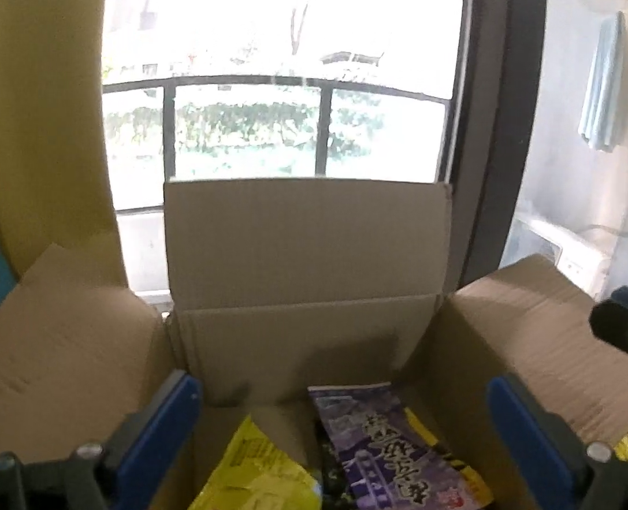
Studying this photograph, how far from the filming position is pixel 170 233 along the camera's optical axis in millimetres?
278

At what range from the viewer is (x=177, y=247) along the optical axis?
0.282 metres

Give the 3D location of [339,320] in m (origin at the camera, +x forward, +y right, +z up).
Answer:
(0.329, 0.024, -0.061)

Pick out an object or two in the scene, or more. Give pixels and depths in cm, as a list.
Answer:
- yellow bag [251,505]: 18.5 cm
- purple packet [395,465]: 25.0 cm
- dark packet [334,488]: 24.2 cm
- open box [309,320]: 32.2 cm

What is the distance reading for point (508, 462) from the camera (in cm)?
22.1

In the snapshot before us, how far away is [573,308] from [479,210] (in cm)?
13.5

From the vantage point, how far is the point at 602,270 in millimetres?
1434

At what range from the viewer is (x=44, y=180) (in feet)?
0.589

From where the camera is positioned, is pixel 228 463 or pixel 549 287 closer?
pixel 228 463

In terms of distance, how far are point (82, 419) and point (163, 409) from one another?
114 millimetres

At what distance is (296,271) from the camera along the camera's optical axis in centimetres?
30.9

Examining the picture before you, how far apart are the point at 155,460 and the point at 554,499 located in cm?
10.3

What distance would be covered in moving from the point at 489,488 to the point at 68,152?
1.377 ft

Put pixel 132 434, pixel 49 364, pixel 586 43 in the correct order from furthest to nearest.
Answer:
pixel 586 43
pixel 49 364
pixel 132 434

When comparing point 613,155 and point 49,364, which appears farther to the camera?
point 613,155

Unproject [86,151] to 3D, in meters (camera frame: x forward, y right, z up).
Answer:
(0.193, -0.151, 0.071)

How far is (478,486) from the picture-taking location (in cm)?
23.7

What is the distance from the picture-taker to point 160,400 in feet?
0.292
